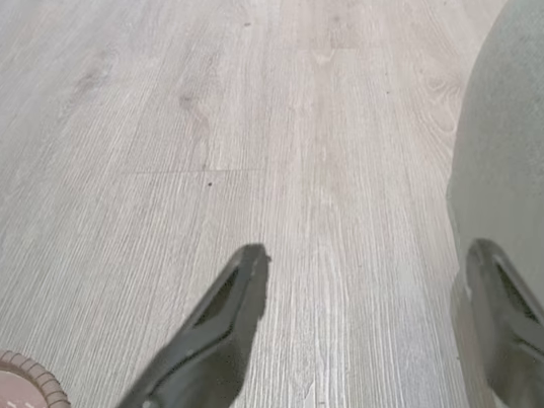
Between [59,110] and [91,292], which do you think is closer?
[91,292]

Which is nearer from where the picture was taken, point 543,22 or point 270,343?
point 543,22

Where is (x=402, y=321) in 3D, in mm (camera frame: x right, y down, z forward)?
(128, 116, 490)

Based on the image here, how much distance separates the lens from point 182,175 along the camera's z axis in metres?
0.675

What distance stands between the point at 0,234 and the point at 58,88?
299mm

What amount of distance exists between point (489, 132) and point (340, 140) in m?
0.384

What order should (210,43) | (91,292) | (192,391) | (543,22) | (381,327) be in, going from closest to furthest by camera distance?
(192,391)
(543,22)
(381,327)
(91,292)
(210,43)

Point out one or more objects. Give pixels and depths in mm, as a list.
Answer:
- wood-look plank floor (120, 66): 875 mm

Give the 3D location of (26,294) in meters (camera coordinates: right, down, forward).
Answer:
(-0.249, 0.092, 0.575)

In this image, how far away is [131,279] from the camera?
571mm

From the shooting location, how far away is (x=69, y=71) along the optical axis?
2.880ft

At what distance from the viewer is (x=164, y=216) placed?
629mm

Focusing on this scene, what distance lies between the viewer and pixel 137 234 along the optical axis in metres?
0.616

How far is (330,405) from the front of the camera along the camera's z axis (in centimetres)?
44.8

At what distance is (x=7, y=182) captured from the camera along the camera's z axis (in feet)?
2.302

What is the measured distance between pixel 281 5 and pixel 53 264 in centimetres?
65.2

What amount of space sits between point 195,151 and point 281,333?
30.3 centimetres

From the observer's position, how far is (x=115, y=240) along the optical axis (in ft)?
2.011
